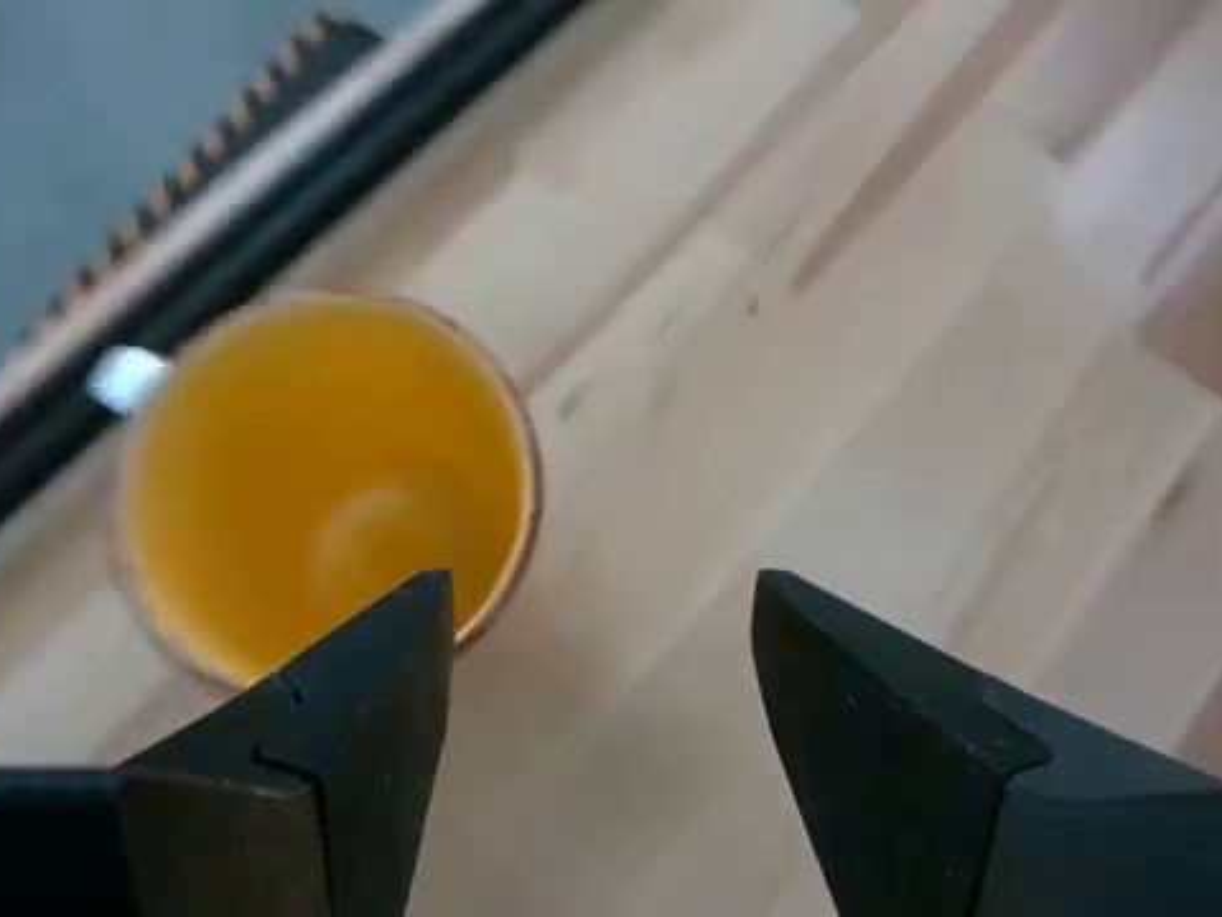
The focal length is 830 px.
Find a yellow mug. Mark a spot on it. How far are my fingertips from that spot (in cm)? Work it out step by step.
Where the fingertips would meet: pixel (616, 609), depth ≈ 11.0 cm
Yellow mug: pixel (362, 513), depth ≈ 25.0 cm
Forward = object depth - fingertip depth = 25.0 - 11.0 = 14.0 cm
Right of the fingertips ≈ -6.4 cm
Down from the fingertips ≈ -0.5 cm
Straight-line distance = √(forward² + right² + down²) = √(14.0² + (-6.4)² + (-0.5)²) = 15.4 cm
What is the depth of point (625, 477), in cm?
27.3
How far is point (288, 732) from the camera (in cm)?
6.3
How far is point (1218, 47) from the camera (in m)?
0.324
